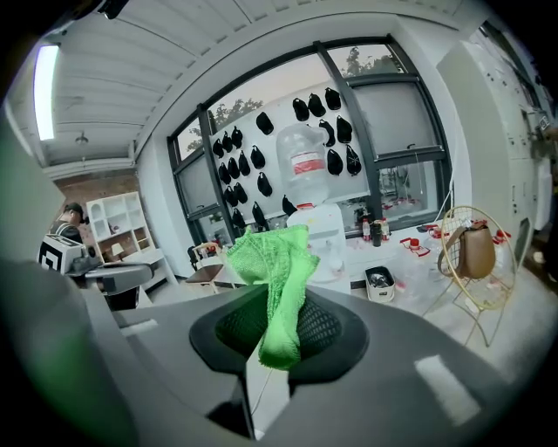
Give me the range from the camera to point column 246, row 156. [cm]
140.7
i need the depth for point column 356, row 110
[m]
0.866
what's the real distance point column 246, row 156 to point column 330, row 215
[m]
1.233
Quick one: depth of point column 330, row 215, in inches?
25.2
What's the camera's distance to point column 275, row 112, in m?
1.161
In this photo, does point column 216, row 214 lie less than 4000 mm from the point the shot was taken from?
yes
